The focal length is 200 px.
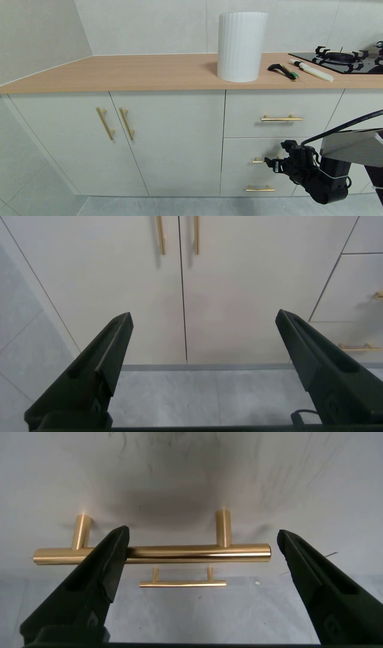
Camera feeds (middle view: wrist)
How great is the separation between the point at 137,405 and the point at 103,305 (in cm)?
40.0

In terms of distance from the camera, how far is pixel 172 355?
720 millimetres

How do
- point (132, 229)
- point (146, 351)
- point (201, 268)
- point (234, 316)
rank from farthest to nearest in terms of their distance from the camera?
point (146, 351) → point (234, 316) → point (201, 268) → point (132, 229)

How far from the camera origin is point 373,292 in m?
0.56

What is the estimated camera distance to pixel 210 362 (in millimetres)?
748

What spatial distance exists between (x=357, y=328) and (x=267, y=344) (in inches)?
11.72

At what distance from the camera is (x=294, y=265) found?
50.2cm

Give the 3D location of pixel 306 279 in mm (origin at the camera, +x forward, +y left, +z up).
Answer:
(530, -320, 124)

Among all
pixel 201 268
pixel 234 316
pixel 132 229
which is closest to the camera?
pixel 132 229

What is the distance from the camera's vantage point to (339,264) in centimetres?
50.0

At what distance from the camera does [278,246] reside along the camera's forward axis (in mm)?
469

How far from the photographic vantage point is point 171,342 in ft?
2.22

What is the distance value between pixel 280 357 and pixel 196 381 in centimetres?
34.4

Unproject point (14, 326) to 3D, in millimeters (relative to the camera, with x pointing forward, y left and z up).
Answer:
(503, 452, -4)

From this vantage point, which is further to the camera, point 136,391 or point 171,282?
point 136,391

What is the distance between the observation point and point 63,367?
670 millimetres

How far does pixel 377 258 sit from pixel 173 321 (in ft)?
1.85

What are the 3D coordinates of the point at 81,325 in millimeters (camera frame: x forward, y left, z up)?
(615, 343, 0)

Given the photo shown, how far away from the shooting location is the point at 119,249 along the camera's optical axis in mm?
464

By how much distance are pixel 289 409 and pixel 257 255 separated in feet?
1.85

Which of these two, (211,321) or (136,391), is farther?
(136,391)

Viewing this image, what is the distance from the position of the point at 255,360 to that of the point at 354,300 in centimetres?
35.8
